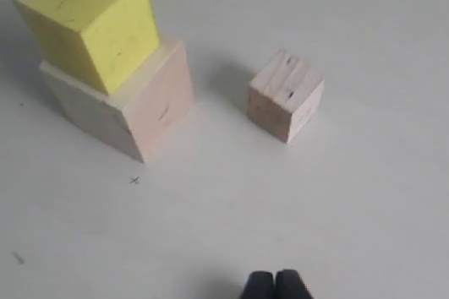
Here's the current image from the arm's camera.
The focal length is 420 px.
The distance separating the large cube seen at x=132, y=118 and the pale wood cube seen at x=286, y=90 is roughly 0.127 meters.
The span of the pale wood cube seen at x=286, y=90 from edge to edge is 0.065 meters.
